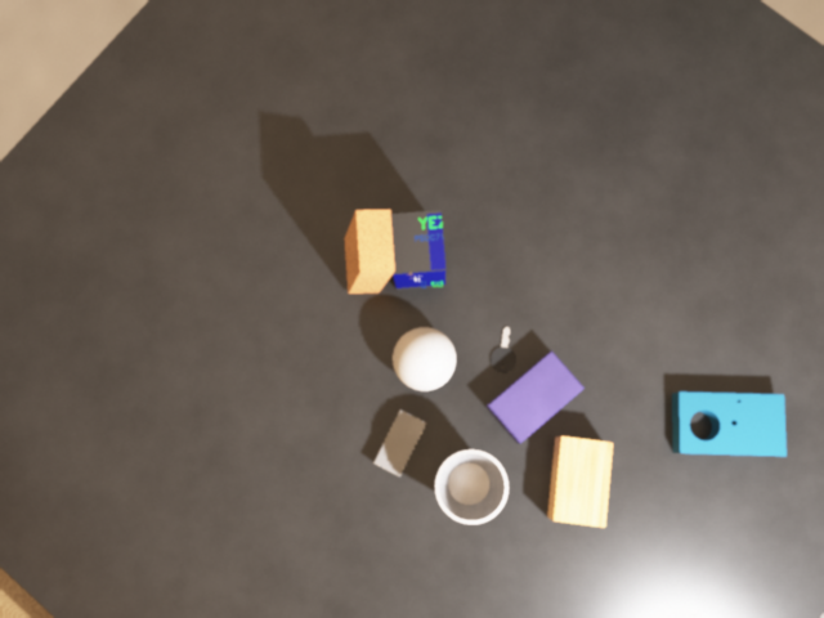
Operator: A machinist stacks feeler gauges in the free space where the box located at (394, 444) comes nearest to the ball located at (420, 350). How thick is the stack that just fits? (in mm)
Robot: around 27 millimeters
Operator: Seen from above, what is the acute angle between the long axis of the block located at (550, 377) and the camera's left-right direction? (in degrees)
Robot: around 40 deg
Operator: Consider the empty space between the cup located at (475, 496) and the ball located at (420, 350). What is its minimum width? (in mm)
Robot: around 76 millimeters
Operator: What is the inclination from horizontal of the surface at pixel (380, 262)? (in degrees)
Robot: around 12 deg
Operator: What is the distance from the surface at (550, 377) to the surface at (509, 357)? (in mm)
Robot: around 56 millimeters
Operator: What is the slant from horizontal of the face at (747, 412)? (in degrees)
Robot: around 0 deg
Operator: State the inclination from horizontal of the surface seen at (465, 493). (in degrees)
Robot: around 0 deg
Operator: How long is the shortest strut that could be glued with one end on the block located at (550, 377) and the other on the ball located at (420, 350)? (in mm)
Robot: around 49 millimeters
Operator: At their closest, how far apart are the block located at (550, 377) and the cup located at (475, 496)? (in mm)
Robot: around 38 millimeters
